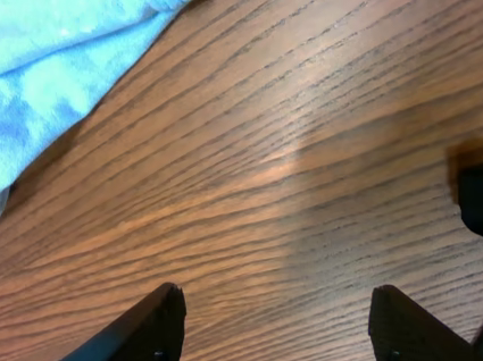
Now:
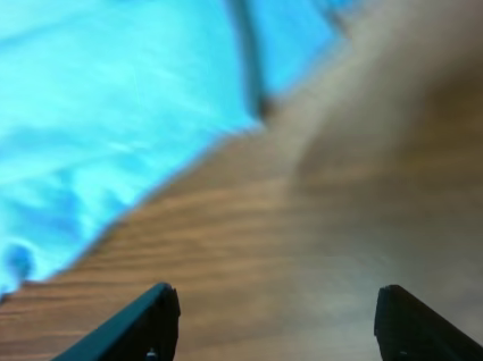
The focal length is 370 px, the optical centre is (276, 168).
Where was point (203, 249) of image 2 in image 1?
[160, 263]
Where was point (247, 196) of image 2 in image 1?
[188, 209]
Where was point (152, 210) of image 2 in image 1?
[110, 235]
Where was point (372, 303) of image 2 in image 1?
[312, 287]
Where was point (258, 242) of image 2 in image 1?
[205, 248]
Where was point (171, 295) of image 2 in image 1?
on the gripper
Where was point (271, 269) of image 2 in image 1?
[221, 271]
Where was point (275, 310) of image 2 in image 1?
[232, 308]
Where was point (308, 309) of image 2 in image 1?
[260, 302]
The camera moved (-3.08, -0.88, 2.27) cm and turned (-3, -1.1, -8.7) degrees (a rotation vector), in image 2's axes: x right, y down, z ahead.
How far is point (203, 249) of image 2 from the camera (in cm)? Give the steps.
Match in image 1: (160, 263)
Lens distortion: small
Corrected for the turn = (160, 263) rotated by (3, 1.1, 8.7) degrees = (158, 224)
Shift in x = 158 - 203 = -45 px
Pixels from centre = 158 - 276 = -118 px
Depth = (focal length × move right - pixels from centre × move ahead) / shift = (370 × (-3.08) - (-118) × 2.27) / (-45) = (-1139.6 - (-267.86)) / (-45) = -871.74 / (-45) = 19.4 cm
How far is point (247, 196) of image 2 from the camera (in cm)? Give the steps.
Match in image 1: (188, 209)
Lens distortion: small
Corrected for the turn = (188, 209) rotated by (3, 1.1, 8.7) degrees = (192, 176)
Shift in x = 192 - 247 = -55 px
Pixels from centre = 192 - 276 = -84 px
Depth = (focal length × move right - pixels from centre × move ahead) / shift = (370 × (-3.08) - (-84) × 2.27) / (-55) = (-1139.6 - (-190.68)) / (-55) = -948.92 / (-55) = 17.3 cm
